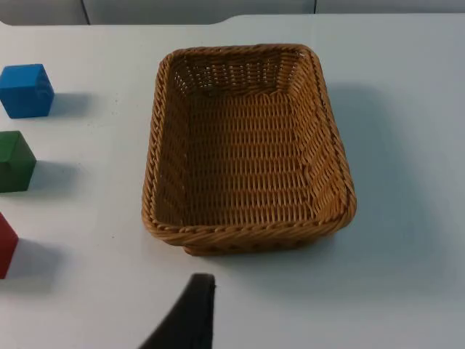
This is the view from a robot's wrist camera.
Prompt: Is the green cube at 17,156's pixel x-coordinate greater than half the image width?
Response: no

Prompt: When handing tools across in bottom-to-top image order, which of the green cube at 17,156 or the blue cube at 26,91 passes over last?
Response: the blue cube

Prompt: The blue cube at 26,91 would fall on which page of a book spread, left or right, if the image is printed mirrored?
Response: right

